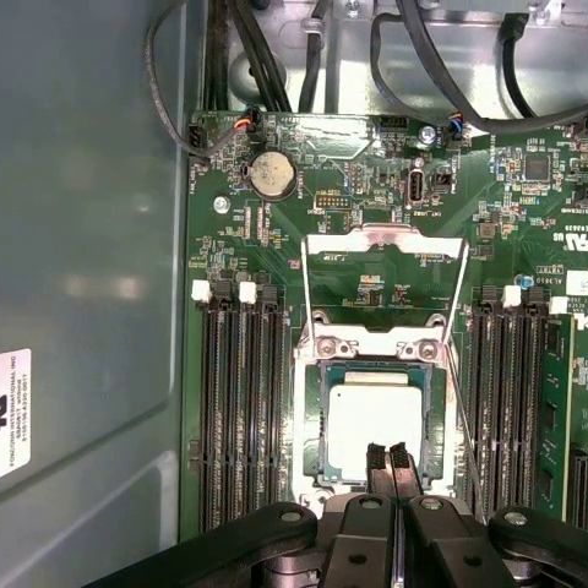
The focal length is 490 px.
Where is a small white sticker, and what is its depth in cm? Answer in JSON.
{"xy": [4, 370], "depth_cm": 11.8}
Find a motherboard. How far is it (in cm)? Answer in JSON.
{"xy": [500, 305], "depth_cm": 22.0}
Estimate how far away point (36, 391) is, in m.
0.130
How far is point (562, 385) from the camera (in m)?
0.204
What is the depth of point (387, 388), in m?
0.223
